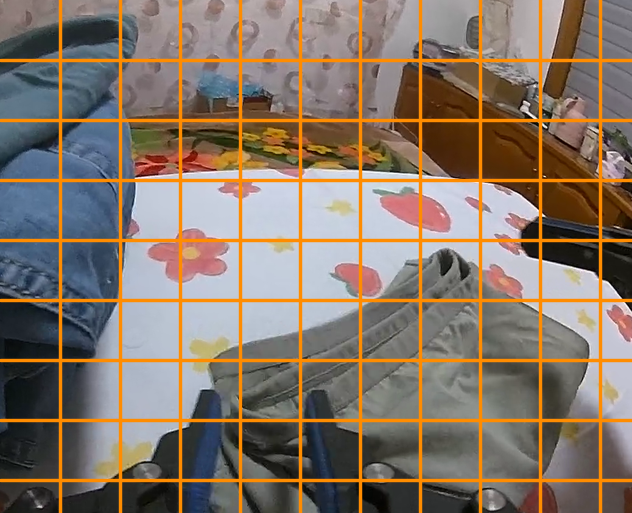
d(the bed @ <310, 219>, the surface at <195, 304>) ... 0.13 m
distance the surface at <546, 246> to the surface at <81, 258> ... 0.21 m
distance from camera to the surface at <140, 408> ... 0.15 m
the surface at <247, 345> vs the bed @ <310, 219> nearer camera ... the surface at <247, 345>
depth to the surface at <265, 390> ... 0.15 m
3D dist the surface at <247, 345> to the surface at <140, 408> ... 0.06 m
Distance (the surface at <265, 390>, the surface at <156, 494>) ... 0.09 m
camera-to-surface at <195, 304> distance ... 0.21 m
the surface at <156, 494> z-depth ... 0.06 m
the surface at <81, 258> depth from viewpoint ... 0.10 m
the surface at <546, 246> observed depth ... 0.18 m
